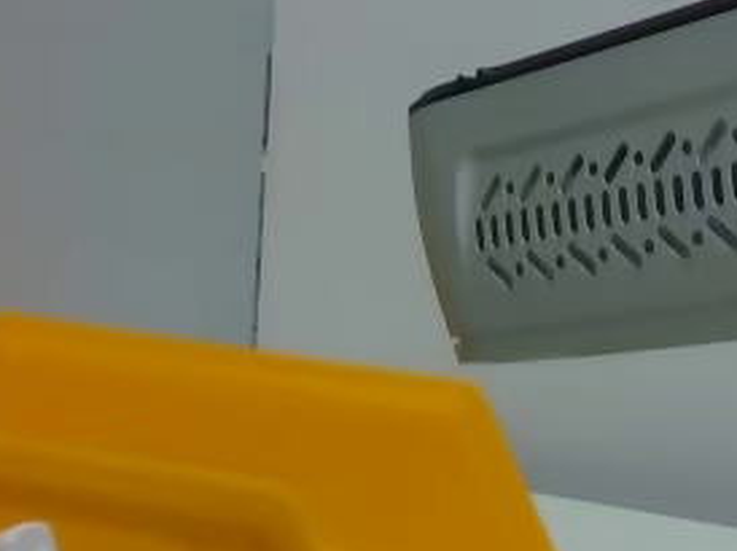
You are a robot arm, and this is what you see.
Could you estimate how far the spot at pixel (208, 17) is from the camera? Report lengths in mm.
The spot at pixel (208, 17) sits about 829 mm away.
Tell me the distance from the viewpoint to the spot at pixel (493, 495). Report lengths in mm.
Its depth is about 508 mm.
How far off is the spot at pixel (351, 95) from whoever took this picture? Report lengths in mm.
It's roughly 892 mm from the lens.
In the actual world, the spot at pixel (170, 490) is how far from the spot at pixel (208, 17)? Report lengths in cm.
I get 47.2 cm.
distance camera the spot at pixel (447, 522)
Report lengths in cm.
Depth: 51.3 cm.
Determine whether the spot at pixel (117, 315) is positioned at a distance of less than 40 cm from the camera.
nope
